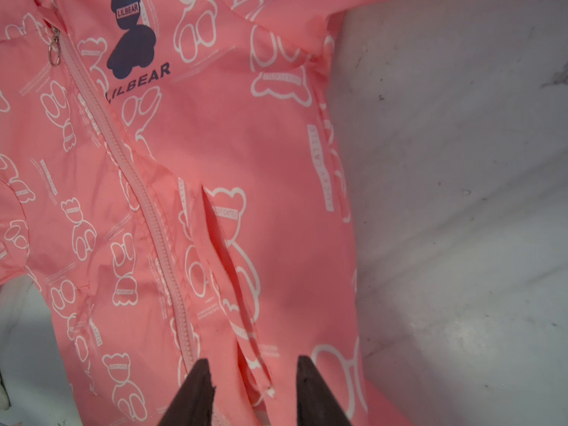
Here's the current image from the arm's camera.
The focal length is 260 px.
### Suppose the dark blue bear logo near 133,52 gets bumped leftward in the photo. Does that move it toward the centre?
no

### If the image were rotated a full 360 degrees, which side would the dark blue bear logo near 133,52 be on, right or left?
left

